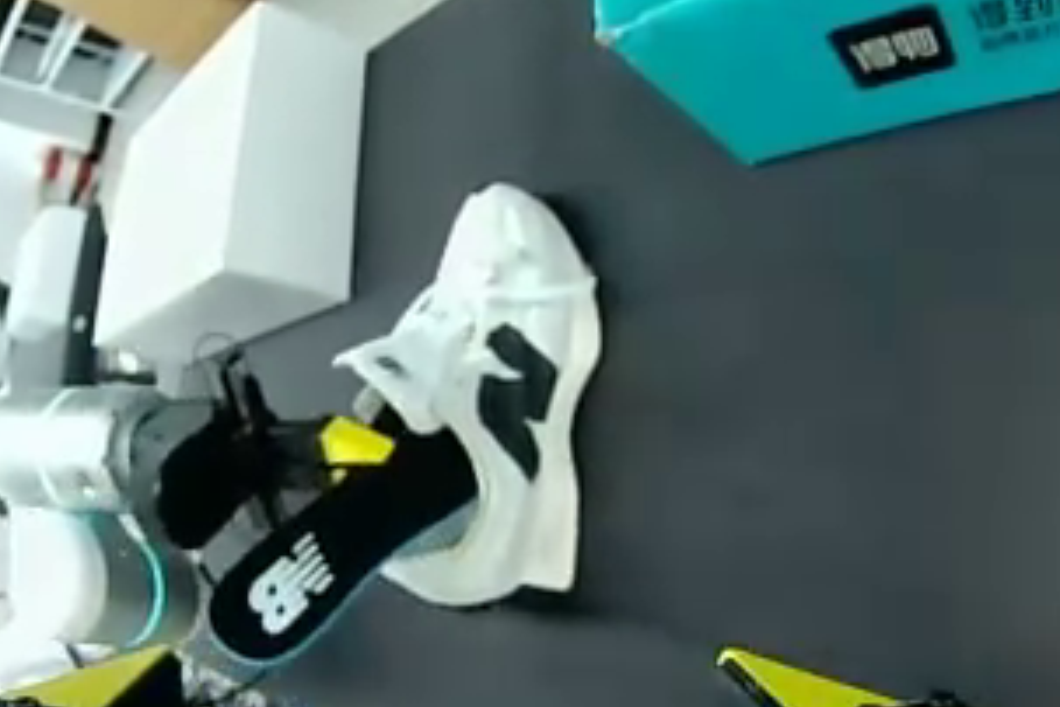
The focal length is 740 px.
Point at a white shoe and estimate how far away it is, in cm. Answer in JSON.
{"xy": [491, 362], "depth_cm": 45.4}
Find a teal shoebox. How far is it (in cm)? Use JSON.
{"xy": [918, 5], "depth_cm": 24.3}
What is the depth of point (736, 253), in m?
0.42
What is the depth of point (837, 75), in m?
0.31
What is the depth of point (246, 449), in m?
0.47
